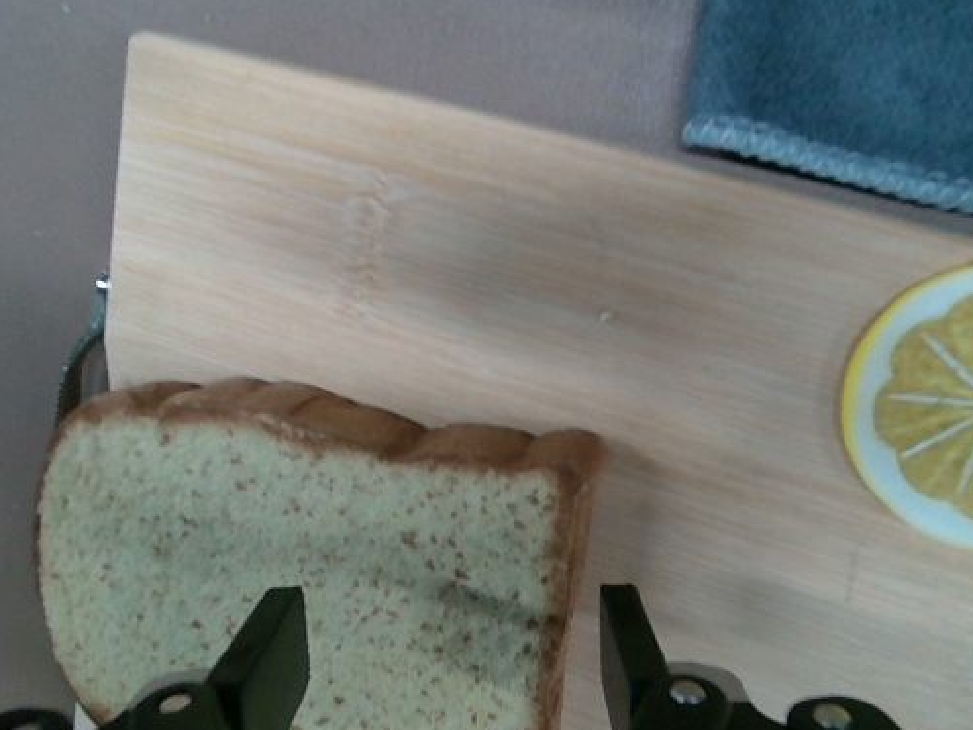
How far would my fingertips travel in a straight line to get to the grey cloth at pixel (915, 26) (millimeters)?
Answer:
151 millimeters
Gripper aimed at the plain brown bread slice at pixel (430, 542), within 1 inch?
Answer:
yes
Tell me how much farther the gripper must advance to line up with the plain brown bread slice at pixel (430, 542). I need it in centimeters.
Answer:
0.6 centimeters
